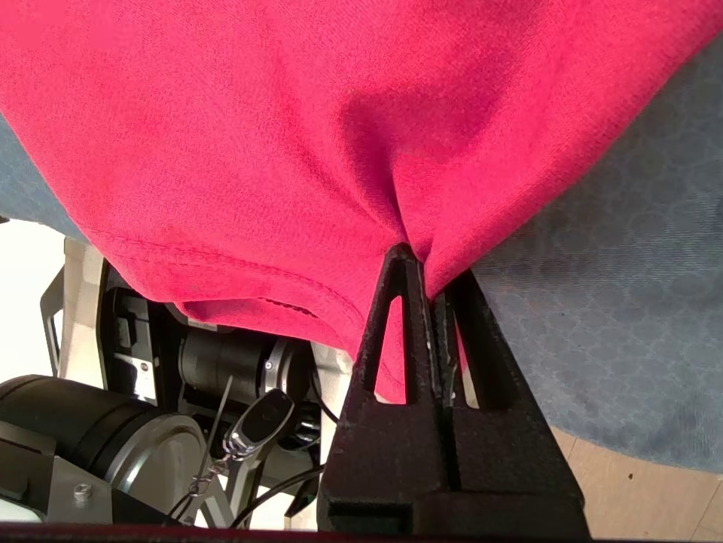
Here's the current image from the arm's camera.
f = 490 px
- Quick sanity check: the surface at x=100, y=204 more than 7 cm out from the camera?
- Yes.
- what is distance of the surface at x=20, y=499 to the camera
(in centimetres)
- 31.5 cm.
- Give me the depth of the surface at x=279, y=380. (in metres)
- 0.643 m.
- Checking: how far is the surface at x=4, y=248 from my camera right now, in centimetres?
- 103.3 cm.
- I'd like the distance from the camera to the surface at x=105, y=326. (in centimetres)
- 66.7 cm.
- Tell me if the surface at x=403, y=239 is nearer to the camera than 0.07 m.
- No.
